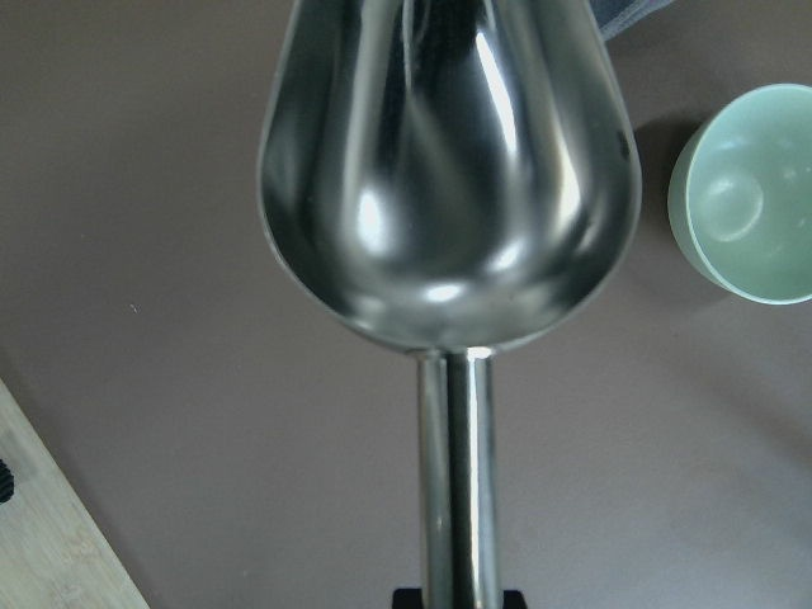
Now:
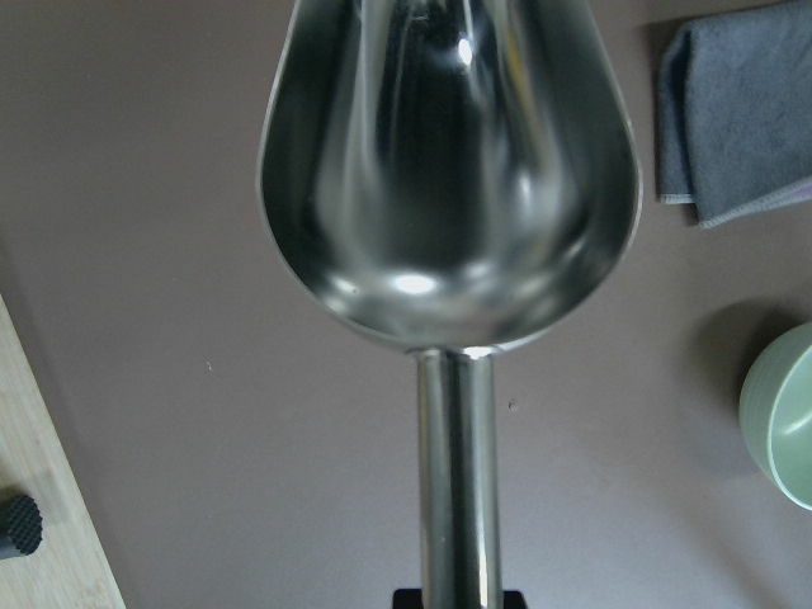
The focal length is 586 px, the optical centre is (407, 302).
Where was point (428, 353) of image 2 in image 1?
moved
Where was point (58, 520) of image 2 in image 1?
[29, 476]
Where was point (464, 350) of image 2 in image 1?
moved
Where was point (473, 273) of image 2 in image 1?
moved
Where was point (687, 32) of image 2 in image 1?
out of view
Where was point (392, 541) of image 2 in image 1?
[356, 443]
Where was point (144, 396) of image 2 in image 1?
[82, 348]
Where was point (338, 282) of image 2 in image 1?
moved
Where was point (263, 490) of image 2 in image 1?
[215, 416]
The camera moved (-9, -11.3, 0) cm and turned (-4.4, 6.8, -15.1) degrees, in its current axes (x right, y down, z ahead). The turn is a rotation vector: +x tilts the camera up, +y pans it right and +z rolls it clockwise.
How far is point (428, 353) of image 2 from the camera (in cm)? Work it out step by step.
Same point in image 1: it moved, so can't triangulate
Estimated depth ≈ 11.2 cm
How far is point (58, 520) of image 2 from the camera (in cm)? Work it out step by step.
Same point in image 1: (29, 476)
Lens distortion: small
Corrected for the turn = (29, 476) rotated by (4.4, -6.8, 15.1) degrees = (-102, 321)
Shift in y = 321 - 520 = -199 px
Pixels from centre = 321 - 302 = 19 px
Depth = (focal length * move down - pixels from centre * move ahead) / shift = (586 * (-11.3) - 19 * 0) / (-199) = (-6621.8 - 0) / (-199) = -6621.8 / (-199) = 33.3 cm
